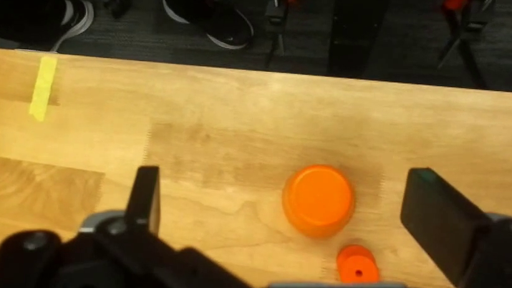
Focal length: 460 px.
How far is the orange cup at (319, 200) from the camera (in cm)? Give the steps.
Actual size ≈ 6.9 cm
Edges: (286, 217), (350, 185)
Apparent size = sqrt((350 - 286)^2 + (217 - 185)^2) = 72 px
Distance from the camera = focal length * actual size / apparent size = 460 * 6.9 / 72 = 44.1 cm
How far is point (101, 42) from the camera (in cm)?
152.9
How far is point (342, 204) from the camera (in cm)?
41.5
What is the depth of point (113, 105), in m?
0.588
